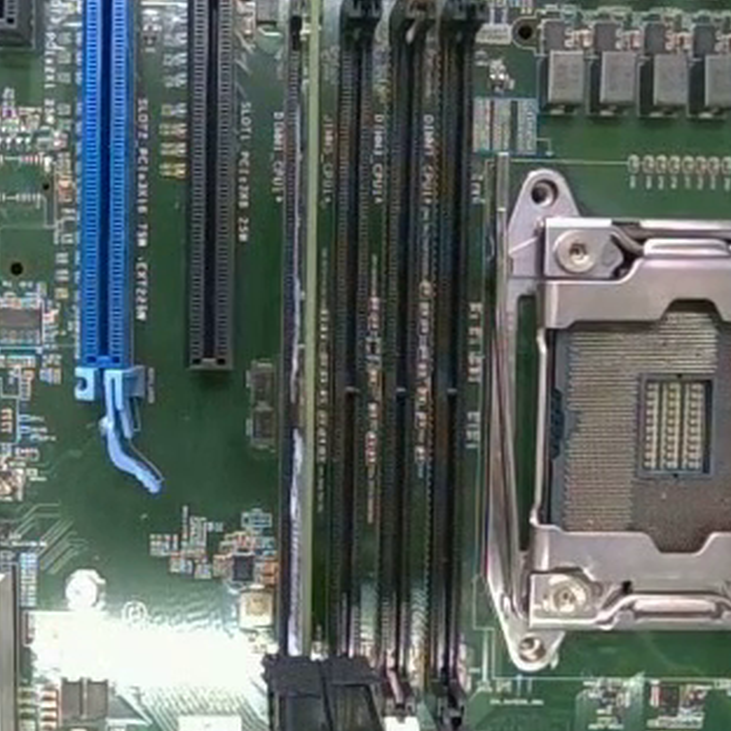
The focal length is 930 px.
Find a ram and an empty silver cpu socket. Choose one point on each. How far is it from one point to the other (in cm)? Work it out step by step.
Ram: at (296, 317), depth: about 18.4 cm
Empty silver cpu socket: at (685, 425), depth: about 18.7 cm
Difference across the image: about 8.2 cm
Depth difference = 18.7 - 18.4 = 0.3 cm
Total distance = sqrt(difference across the image^2 + depth difference^2) = sqrt(8.2^2 + 0.3^2) = 8.2 cm
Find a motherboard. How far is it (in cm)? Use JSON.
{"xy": [50, 528], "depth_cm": 19.0}
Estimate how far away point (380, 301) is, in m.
0.187
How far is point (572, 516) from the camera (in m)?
0.188
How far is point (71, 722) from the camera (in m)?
0.192
